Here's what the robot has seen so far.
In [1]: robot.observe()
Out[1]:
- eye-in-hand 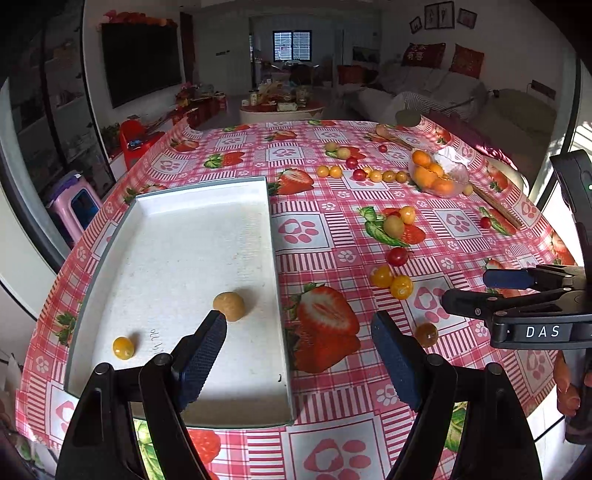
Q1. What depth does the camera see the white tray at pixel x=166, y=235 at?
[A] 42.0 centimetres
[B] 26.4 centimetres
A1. B

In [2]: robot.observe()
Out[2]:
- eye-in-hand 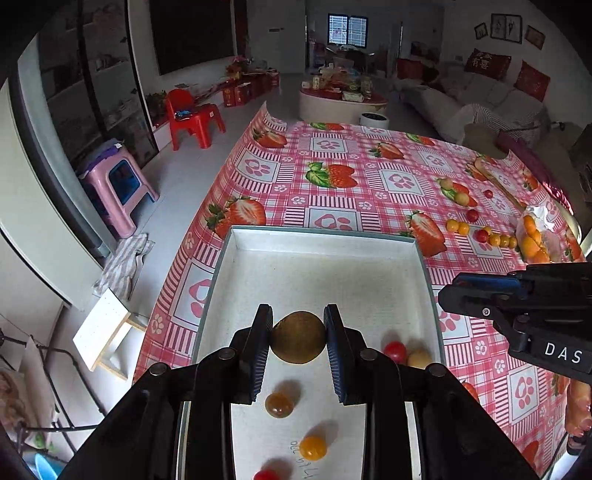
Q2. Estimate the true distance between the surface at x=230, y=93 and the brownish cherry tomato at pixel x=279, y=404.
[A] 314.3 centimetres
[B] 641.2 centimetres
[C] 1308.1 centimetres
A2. A

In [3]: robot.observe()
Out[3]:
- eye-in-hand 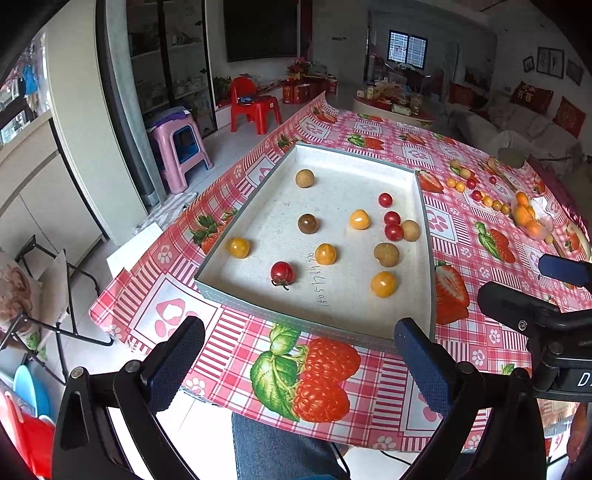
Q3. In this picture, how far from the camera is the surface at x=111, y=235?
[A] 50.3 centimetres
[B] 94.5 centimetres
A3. B

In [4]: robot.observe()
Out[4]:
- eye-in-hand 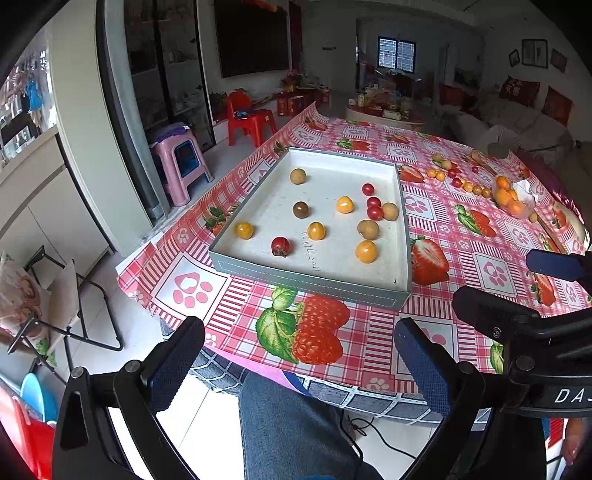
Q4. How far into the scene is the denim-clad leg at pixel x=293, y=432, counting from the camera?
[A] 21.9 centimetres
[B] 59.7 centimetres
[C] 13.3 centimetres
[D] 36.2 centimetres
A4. A

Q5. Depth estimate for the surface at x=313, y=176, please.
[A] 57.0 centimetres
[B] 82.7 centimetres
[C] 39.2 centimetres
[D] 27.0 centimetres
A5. C

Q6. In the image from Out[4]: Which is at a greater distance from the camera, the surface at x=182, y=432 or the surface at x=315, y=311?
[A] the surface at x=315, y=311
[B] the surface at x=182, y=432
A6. B

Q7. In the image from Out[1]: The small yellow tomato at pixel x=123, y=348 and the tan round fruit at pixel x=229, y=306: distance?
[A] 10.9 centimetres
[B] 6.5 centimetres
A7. A

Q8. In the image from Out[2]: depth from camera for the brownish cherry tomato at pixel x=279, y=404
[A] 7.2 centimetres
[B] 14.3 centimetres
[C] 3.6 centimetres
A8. B

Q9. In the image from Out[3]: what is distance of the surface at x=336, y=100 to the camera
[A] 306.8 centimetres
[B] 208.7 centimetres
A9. A

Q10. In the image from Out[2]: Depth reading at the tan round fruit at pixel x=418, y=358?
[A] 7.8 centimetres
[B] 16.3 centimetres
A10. B

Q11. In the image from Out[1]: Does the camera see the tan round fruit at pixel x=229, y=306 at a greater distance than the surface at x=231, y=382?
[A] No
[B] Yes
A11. B

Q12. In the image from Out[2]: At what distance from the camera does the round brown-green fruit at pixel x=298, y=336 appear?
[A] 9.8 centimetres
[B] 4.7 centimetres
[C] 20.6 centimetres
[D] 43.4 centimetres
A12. A

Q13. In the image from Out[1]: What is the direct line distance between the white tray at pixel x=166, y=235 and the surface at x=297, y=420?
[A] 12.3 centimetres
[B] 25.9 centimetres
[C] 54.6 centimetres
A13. B

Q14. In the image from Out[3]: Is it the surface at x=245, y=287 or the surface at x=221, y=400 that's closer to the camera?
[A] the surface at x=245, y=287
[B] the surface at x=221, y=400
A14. B

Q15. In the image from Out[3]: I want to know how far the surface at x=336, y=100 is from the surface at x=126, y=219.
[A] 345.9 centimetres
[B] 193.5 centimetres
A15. A

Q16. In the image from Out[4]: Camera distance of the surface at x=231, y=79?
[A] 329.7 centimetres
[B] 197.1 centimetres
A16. B

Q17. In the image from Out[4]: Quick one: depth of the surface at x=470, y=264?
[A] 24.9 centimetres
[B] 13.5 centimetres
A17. A

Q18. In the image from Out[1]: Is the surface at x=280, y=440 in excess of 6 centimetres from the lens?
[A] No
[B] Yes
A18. B

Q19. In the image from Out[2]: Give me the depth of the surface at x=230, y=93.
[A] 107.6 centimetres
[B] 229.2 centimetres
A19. B

